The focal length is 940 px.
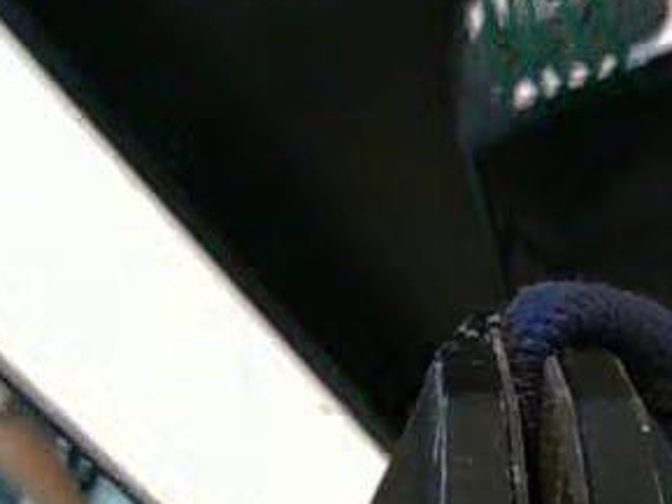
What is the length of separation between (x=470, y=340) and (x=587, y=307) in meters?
0.016

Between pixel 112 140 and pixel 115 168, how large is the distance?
3.3 centimetres

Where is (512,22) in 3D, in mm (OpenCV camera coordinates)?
(153, -200, 799)

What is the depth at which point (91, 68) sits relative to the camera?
0.965 metres

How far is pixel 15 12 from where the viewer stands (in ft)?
2.996

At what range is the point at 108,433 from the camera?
1170 millimetres

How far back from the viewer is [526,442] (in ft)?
0.307

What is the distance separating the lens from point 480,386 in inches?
3.57

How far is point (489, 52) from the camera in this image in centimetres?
82.5

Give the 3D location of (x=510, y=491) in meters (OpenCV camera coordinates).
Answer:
(0.015, 0.020, 0.079)

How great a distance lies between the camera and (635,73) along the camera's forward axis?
79.1 cm

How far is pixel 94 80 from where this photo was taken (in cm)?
95.3

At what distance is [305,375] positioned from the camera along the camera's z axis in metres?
1.068

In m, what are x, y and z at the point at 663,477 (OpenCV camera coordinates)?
(0.028, 0.019, 0.080)
